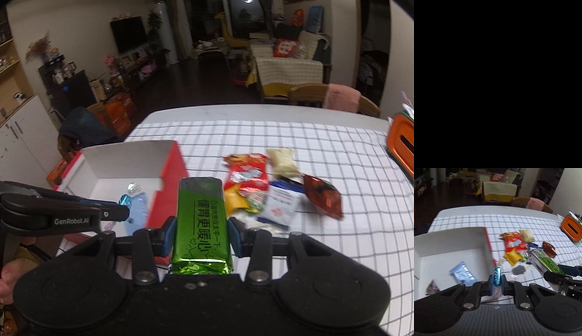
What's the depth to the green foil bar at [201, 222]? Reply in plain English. Around 14.0 cm.
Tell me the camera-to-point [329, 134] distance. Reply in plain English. Approximately 46.4 cm.
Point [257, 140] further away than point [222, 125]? No.
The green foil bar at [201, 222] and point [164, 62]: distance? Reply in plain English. Looks like 461.4 cm.
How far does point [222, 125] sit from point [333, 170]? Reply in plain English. Around 34.6 cm.
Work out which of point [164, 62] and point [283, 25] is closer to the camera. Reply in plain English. It looks like point [283, 25] is nearer.
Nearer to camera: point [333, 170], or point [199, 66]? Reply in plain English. Point [333, 170], I think.
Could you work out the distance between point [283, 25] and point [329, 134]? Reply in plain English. Approximately 384.0 cm.
